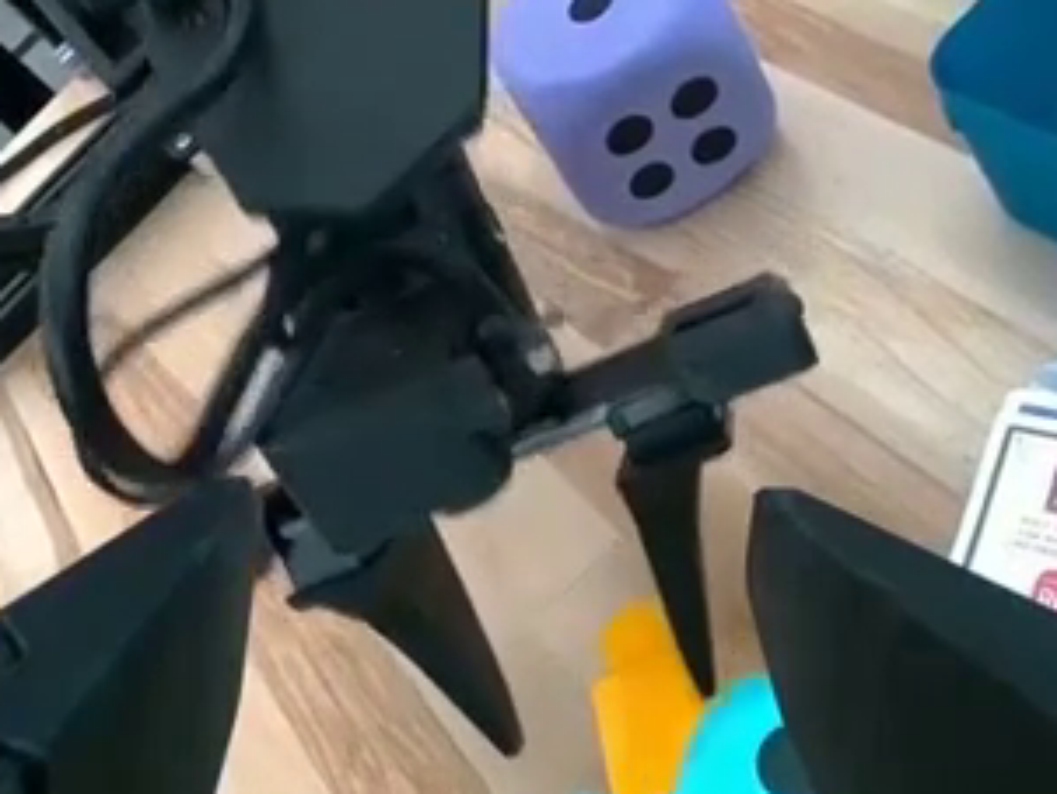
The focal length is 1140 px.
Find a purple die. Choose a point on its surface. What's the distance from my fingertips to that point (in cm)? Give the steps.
Where the fingertips would meet: pixel (505, 527), depth ≈ 10.9 cm
Purple die: pixel (635, 68), depth ≈ 38.0 cm
Ahead = object depth - fingertip depth = 38.0 - 10.9 = 27.1 cm
Right of the fingertips ≈ 7.0 cm
Down from the fingertips ≈ -10.7 cm
Distance = sqrt(ahead^2 + right^2 + down^2) = sqrt(27.1^2 + 7.0^2 + (-10.7)^2) = 30.0 cm
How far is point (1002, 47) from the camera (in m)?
0.341
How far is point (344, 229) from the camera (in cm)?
27.2
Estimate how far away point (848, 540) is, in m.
0.091
